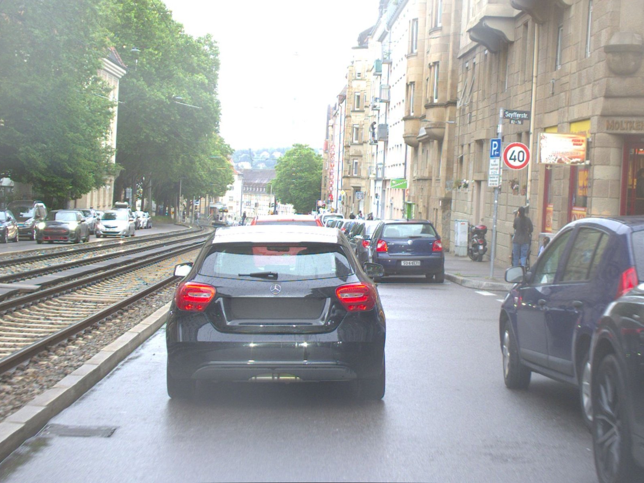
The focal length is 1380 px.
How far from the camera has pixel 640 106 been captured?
29.2 metres

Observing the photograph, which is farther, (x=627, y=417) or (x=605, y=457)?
(x=605, y=457)

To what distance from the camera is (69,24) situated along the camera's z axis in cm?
7524

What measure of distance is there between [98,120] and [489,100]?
1262 inches

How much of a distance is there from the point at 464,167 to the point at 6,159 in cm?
2852

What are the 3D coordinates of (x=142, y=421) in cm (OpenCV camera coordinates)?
(-133, 133, 1021)

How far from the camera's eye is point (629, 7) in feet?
95.8

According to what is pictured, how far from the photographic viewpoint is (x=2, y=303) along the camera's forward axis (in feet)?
68.7

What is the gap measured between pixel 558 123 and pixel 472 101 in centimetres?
1846

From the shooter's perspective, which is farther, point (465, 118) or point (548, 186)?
point (465, 118)

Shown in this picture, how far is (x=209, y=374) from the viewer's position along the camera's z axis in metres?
10.4

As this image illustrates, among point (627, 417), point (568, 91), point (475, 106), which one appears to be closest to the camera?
point (627, 417)

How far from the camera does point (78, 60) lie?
75161 mm

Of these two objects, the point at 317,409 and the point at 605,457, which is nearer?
the point at 605,457

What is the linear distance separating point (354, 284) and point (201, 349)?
1.26m

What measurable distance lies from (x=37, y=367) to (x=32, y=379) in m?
0.82

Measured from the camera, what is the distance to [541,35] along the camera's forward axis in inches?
1564

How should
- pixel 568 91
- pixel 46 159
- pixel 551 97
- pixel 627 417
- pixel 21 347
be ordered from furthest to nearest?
1. pixel 46 159
2. pixel 551 97
3. pixel 568 91
4. pixel 21 347
5. pixel 627 417

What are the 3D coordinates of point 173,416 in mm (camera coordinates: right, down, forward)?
(-1112, 1307, 10348)

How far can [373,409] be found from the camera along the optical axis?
1062cm

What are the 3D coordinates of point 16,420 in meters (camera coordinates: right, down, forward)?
(-2.04, 1.19, 9.18)

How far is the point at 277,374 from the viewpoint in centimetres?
1042

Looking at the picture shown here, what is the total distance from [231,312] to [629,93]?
808 inches
